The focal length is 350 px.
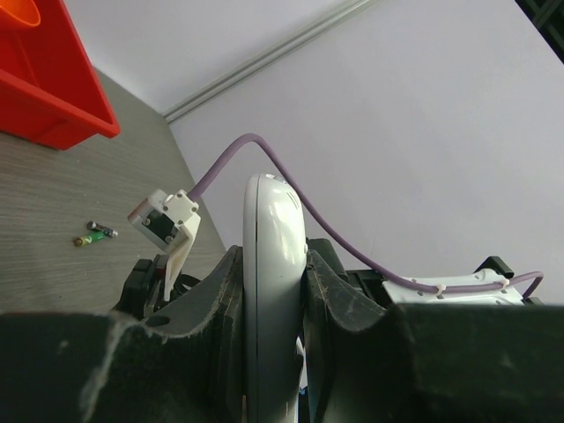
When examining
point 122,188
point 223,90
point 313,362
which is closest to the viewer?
point 313,362

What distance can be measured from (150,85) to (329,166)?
1.583 feet

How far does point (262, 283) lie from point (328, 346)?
3.7cm

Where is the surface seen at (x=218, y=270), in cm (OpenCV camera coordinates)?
(-2.1, 1.9, 11.4)

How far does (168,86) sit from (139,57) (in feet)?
0.433

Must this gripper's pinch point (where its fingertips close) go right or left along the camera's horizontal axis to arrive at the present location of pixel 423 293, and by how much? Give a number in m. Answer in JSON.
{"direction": "right", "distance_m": 0.141}

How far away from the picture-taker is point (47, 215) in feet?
1.199

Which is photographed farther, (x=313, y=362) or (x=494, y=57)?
(x=494, y=57)

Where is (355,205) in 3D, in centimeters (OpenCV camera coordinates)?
(17.9, -1.9, 85.3)

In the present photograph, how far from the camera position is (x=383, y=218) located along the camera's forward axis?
2.744 ft

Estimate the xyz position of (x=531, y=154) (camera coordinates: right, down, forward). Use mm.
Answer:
(577, -136, 793)

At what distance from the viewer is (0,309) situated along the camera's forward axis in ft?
0.891

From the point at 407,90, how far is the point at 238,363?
2.978 ft

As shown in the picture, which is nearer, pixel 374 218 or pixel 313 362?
pixel 313 362

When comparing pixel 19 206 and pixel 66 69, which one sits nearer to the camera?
pixel 19 206

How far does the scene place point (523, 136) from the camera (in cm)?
80.2

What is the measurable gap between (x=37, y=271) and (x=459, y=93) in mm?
915

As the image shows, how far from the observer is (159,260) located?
286 mm

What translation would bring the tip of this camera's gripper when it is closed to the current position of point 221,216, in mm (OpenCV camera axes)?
(-156, -11, 758)

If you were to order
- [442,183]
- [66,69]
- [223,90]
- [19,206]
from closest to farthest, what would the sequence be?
[19,206] → [66,69] → [442,183] → [223,90]

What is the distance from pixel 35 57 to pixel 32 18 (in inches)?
1.89

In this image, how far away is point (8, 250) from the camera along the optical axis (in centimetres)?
30.3

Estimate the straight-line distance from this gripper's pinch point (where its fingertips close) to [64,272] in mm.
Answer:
300

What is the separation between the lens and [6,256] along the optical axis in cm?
29.9

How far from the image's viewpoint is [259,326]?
9.9cm

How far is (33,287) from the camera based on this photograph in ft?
1.009

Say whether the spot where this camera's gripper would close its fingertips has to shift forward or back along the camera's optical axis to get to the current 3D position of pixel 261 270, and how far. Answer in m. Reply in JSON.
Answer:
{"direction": "back", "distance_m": 0.048}
